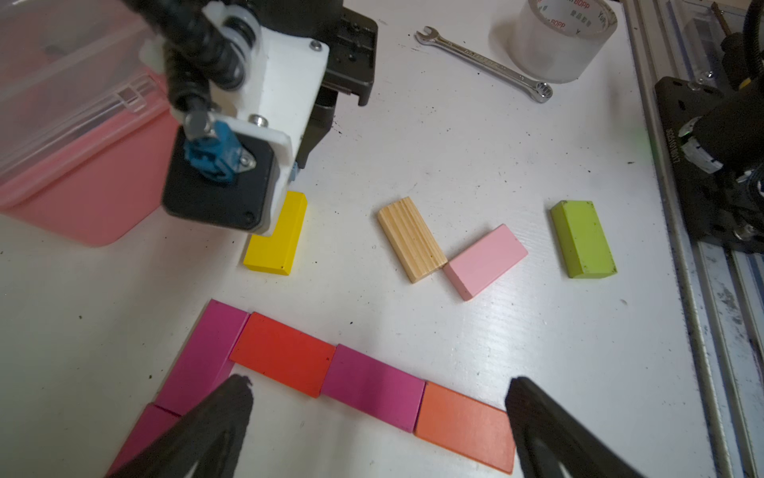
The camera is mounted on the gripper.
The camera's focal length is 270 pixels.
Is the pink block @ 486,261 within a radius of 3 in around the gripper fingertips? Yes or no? No.
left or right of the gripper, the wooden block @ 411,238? right
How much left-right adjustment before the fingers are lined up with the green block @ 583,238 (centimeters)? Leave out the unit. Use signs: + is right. 16.2
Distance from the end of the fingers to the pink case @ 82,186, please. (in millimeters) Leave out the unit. 205
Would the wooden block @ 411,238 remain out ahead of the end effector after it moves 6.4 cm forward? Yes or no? Yes.
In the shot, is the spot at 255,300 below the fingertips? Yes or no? No.
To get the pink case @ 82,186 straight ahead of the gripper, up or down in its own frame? up
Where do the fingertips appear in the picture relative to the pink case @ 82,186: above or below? Below.
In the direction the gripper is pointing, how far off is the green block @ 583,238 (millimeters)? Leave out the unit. 126
